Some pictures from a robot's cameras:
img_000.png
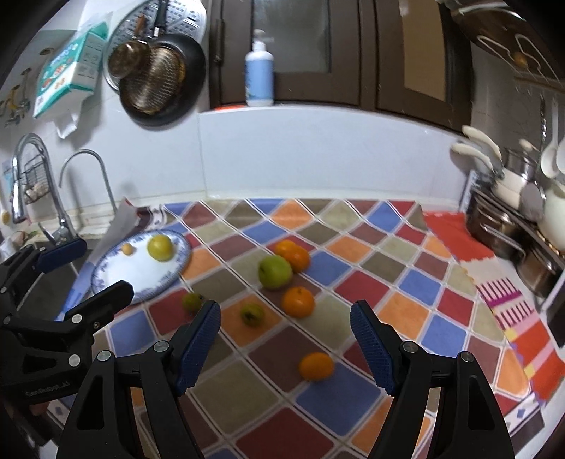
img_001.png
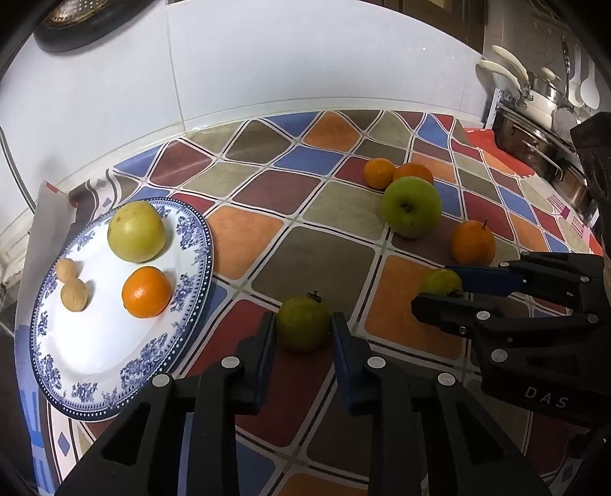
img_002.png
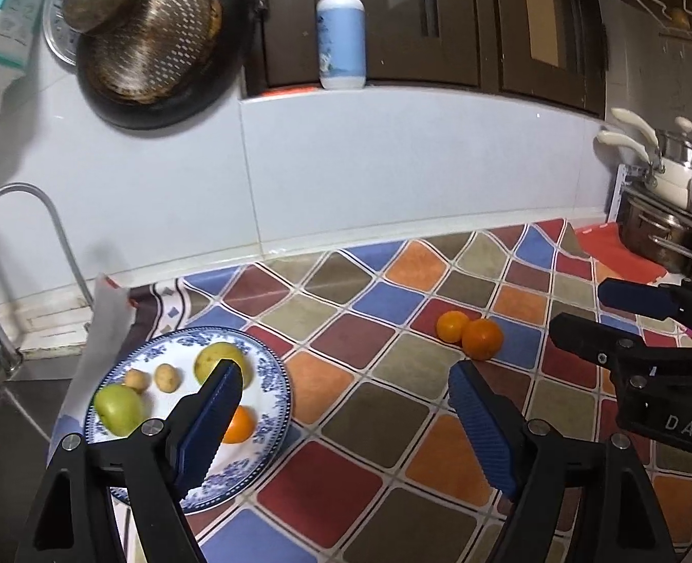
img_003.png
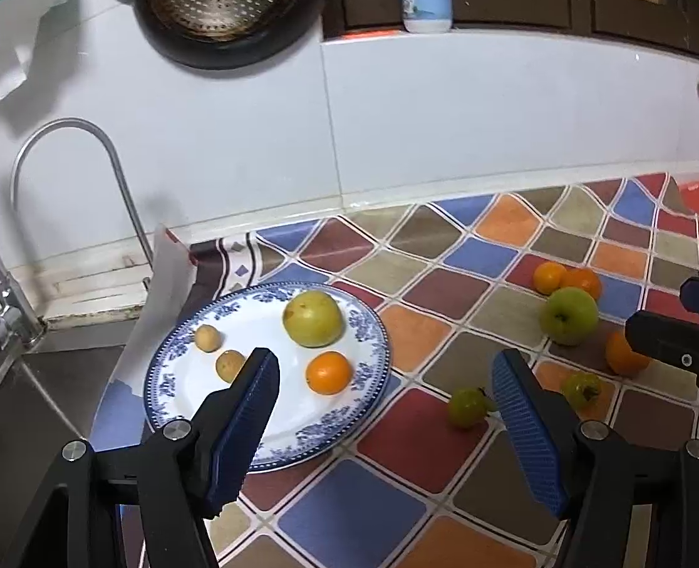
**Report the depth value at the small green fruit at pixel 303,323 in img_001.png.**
Approximately 108 mm.

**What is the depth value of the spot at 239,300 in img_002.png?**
396 mm.

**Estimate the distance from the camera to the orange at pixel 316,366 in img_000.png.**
Somewhere near 192 mm.

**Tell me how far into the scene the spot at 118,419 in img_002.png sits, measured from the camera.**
Approximately 199 mm.

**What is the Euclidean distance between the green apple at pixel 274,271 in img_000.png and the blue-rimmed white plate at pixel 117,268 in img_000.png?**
Roughly 319 mm in a straight line.

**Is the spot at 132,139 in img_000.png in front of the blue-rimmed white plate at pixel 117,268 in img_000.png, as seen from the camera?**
No

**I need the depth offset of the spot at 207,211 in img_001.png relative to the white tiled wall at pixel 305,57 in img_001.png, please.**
-37 mm, approximately.

